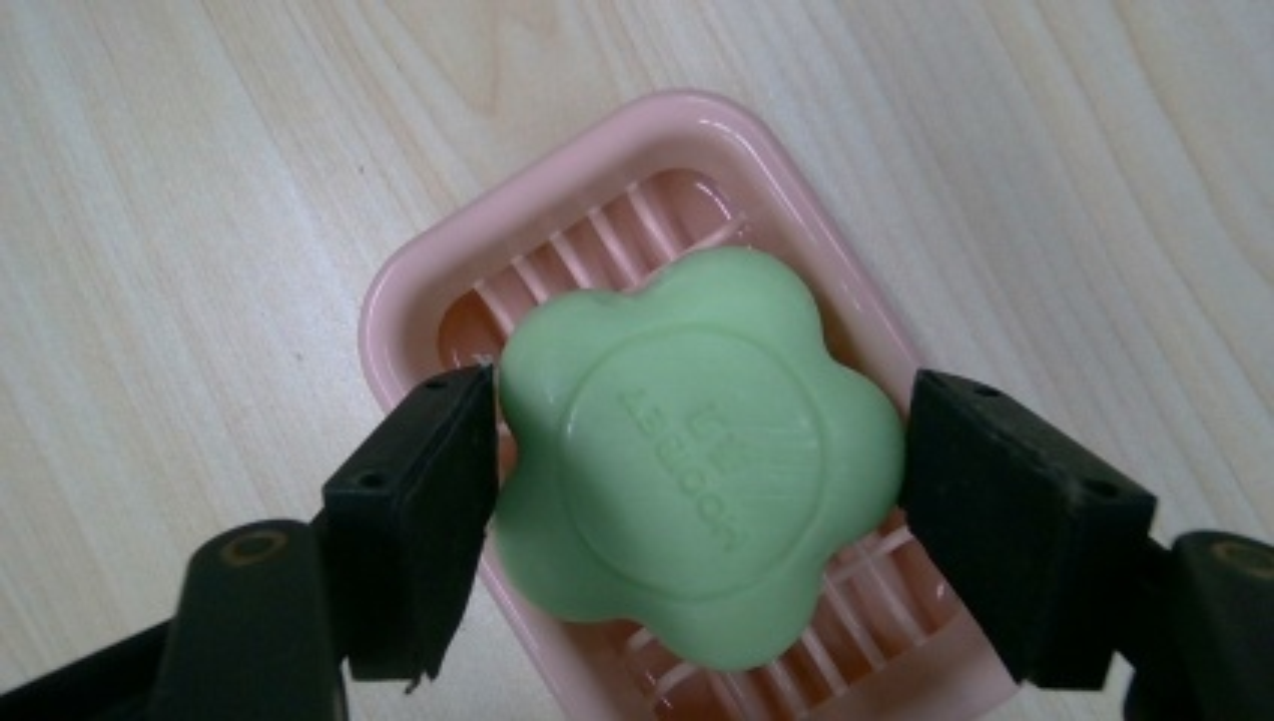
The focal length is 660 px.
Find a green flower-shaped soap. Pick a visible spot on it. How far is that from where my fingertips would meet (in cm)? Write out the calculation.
Where the fingertips would meet: pixel (687, 398), depth ≈ 11.2 cm
Green flower-shaped soap: pixel (710, 470), depth ≈ 9.5 cm
Forward = object depth − fingertip depth = 9.5 − 11.2 = -1.7 cm
Right of the fingertips ≈ 0.2 cm
Down from the fingertips ≈ 0.9 cm
Straight-line distance = √(forward² + right² + down²) = √((-1.7)² + 0.2² + 0.9²) = 1.9 cm
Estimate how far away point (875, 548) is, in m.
0.129
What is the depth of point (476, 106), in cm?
15.0
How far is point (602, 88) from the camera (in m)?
0.148
